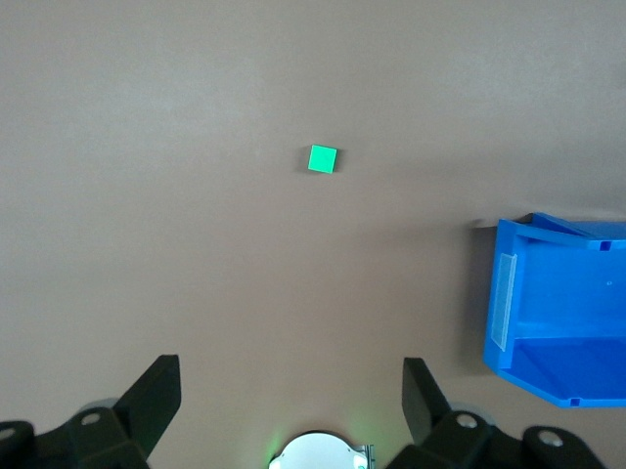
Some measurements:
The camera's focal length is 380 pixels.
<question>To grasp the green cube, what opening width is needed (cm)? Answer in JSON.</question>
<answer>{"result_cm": 4.0}</answer>
